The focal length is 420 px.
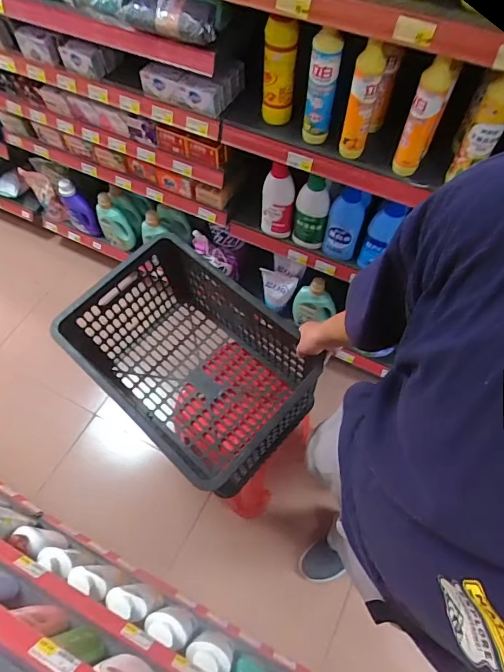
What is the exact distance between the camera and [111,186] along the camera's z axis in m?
1.562

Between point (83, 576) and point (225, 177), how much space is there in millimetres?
1082

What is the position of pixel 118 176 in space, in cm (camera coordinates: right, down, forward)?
(-44.8, -53.6, 142.4)

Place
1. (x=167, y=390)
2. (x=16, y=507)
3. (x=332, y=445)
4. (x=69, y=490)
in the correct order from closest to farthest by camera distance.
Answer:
1. (x=332, y=445)
2. (x=167, y=390)
3. (x=16, y=507)
4. (x=69, y=490)

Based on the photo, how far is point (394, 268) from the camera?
37.8 cm

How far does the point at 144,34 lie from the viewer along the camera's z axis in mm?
887

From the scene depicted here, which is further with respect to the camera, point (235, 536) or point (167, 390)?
point (235, 536)

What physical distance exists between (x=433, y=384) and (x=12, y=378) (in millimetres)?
1645

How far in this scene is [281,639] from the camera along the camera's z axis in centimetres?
153.5

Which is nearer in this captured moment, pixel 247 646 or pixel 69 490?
pixel 247 646

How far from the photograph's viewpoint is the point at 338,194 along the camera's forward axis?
1.055m

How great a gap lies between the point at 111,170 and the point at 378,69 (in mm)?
999

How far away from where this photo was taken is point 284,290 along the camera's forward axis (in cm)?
144.6

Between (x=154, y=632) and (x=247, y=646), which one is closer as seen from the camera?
(x=154, y=632)

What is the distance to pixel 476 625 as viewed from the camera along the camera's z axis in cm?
29.3

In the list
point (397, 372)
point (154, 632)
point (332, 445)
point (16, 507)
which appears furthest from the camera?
point (16, 507)

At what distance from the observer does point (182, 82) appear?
3.127ft

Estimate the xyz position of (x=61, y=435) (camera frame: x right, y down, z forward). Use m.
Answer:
(-0.733, 0.383, 1.629)

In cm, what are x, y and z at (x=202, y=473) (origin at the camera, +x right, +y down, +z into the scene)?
(-11.7, 32.8, 100.6)

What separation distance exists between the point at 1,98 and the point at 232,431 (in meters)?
1.296

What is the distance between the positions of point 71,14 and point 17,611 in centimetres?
121.2

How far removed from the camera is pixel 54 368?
4.998ft

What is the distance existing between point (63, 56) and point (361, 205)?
0.835 m
